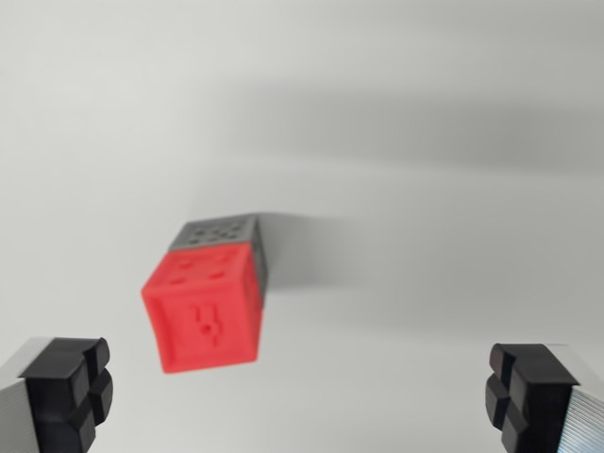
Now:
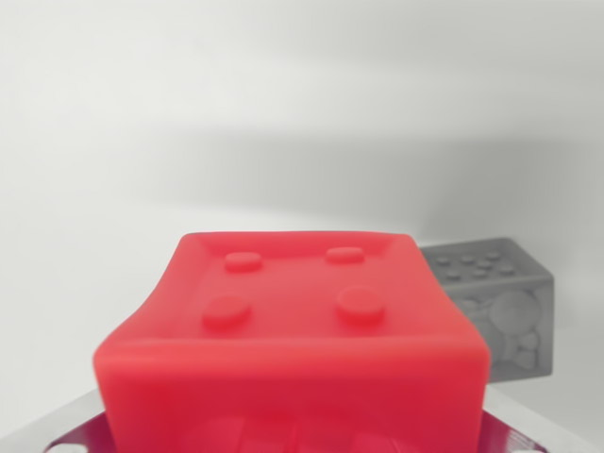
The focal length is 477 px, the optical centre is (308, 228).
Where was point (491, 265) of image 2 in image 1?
[224, 233]
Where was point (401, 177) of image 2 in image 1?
[168, 169]
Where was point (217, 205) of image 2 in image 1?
[27, 191]
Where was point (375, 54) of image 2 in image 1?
[132, 76]
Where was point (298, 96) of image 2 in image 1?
[79, 108]
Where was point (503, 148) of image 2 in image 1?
[241, 146]
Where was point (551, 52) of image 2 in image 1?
[264, 75]
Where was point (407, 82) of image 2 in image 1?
[160, 97]
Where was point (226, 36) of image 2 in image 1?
[17, 64]
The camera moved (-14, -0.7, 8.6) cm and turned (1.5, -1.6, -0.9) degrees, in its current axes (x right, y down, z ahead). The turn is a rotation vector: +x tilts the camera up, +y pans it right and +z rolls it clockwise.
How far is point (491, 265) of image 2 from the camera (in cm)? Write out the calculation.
Same point in image 1: (224, 233)
Lens distortion: small
Corrected for the turn = (224, 233) rotated by (-1.5, 1.6, 0.9) degrees = (237, 244)
Shift in x = 237 - 491 = -254 px
Pixels from centre = 237 - 308 = -71 px
Depth = (focal length × move right - pixels from centre × move ahead) / shift = (477 × (-14) - (-71) × 8.6) / (-254) = (-6678 - (-610.6)) / (-254) = -6067.4 / (-254) = 23.9 cm
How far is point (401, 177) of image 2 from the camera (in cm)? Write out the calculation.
Same point in image 1: (168, 169)
Lens distortion: small
Corrected for the turn = (168, 169) rotated by (-1.5, 1.6, 0.9) degrees = (184, 180)
Shift in x = 184 - 401 = -217 px
Pixels from centre = 184 - 308 = -124 px
Depth = (focal length × move right - pixels from centre × move ahead) / shift = (477 × (-14) - (-124) × 8.6) / (-217) = (-6678 - (-1066.4)) / (-217) = -5611.6 / (-217) = 25.9 cm
